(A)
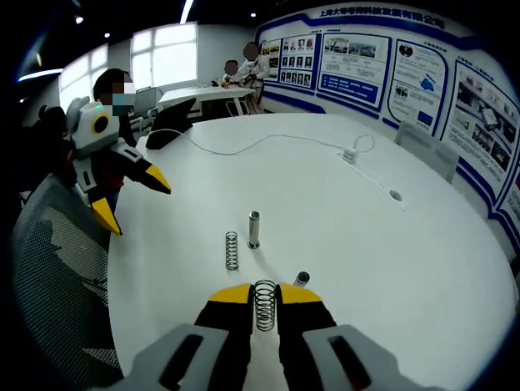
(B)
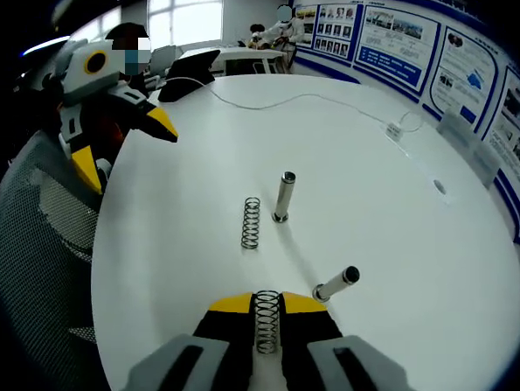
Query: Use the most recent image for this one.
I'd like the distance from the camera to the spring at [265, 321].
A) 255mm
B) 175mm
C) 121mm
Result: C)
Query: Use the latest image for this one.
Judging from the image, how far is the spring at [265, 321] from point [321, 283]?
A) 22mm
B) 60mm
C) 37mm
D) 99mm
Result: B)
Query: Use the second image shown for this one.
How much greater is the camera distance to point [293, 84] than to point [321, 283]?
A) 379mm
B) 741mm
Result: A)
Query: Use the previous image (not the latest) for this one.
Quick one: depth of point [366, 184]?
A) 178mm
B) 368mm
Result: B)
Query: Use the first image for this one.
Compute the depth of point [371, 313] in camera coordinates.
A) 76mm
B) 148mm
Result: B)
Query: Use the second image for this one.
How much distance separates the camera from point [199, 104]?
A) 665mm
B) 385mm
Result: B)
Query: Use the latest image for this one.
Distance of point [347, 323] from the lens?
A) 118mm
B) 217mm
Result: A)
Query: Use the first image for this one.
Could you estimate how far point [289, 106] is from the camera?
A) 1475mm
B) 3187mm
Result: B)
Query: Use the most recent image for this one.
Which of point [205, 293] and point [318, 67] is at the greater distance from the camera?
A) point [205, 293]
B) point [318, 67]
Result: B)
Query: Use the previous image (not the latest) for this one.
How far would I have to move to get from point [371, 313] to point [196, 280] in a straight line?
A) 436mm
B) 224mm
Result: B)
